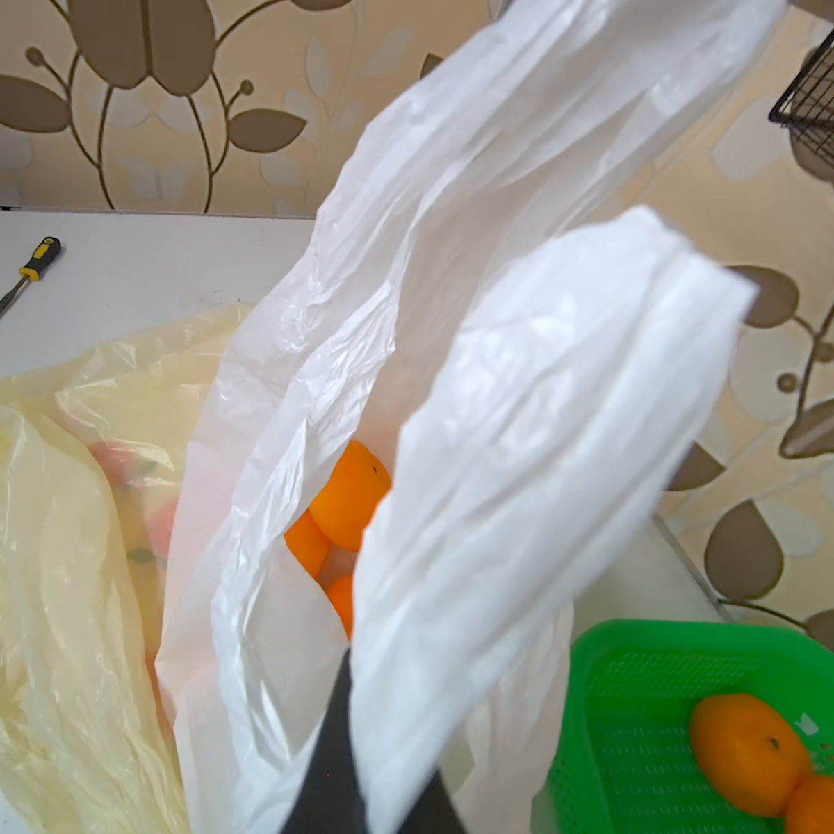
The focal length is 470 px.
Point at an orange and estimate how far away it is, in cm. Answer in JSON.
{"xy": [749, 751], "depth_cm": 33.9}
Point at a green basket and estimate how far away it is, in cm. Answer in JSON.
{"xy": [628, 783], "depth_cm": 35.4}
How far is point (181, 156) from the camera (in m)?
0.651
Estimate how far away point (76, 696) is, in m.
0.256
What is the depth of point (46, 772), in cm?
25.6
